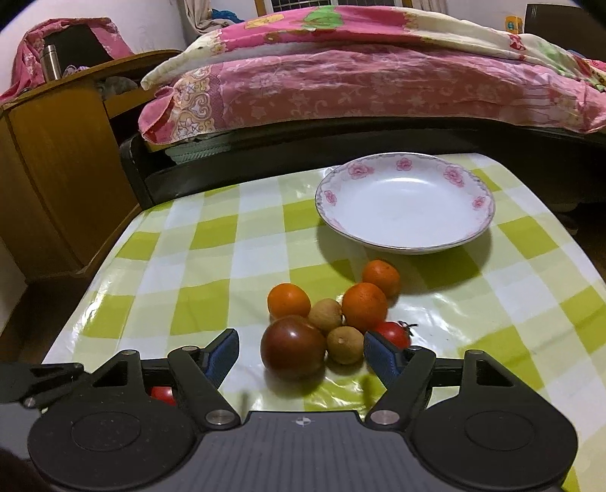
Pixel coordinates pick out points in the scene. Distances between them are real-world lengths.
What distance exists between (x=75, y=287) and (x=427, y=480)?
2.878 ft

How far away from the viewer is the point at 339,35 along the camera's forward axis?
0.289m

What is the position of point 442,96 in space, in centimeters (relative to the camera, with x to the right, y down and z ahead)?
(19.1, -23.8, 30.5)

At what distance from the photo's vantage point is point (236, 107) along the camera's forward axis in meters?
0.330

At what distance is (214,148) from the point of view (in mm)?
379

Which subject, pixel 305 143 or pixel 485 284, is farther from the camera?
pixel 305 143

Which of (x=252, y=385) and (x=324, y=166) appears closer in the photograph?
(x=252, y=385)

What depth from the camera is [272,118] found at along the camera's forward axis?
13.34 inches

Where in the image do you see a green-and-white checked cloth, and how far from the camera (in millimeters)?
[212,265], 274 millimeters

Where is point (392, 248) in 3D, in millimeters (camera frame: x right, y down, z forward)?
(65, -13, 203)

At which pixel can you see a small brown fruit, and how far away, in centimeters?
(345, 344), 17.1 centimeters

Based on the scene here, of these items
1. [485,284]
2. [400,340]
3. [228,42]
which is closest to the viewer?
[400,340]

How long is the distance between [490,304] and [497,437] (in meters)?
0.178

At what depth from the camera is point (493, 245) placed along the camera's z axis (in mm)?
225

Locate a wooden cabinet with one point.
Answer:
(56,170)

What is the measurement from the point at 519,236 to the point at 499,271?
0.062 metres

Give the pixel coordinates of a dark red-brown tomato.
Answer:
(294, 348)

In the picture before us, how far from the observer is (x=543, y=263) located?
0.633 feet

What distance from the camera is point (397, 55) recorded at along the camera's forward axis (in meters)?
0.291

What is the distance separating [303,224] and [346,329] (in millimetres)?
151

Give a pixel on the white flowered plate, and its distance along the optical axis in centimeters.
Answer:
(330, 196), 28.7 centimeters

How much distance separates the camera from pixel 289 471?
40mm

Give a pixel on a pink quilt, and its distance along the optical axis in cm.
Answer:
(340,83), 30.7 cm
